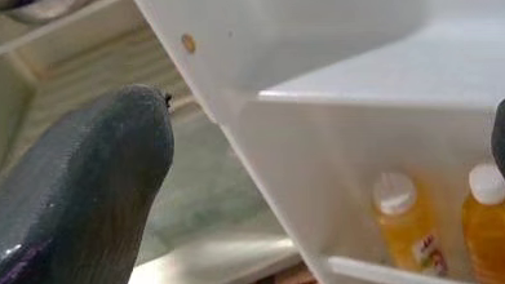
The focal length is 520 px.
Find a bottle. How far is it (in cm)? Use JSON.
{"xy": [406, 217], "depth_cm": 48.6}
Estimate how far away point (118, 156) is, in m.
0.077
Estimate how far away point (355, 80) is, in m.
0.362
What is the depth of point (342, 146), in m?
0.501
